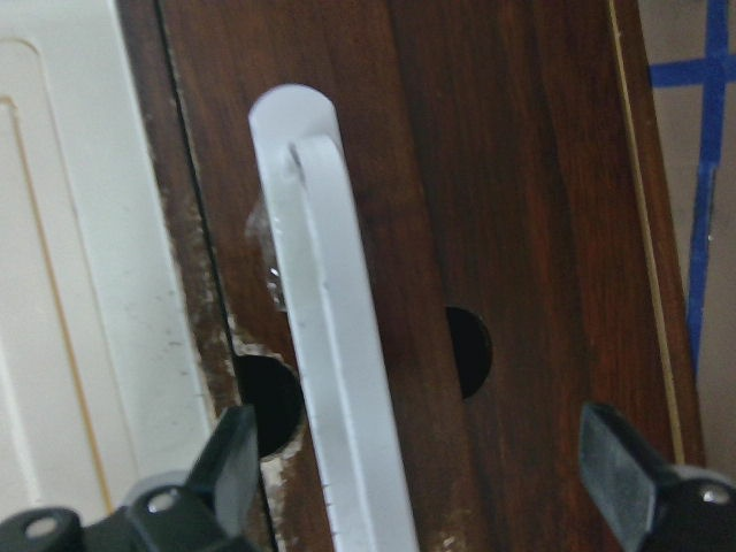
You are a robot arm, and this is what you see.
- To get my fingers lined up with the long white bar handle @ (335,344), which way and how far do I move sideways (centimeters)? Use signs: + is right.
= -2.4
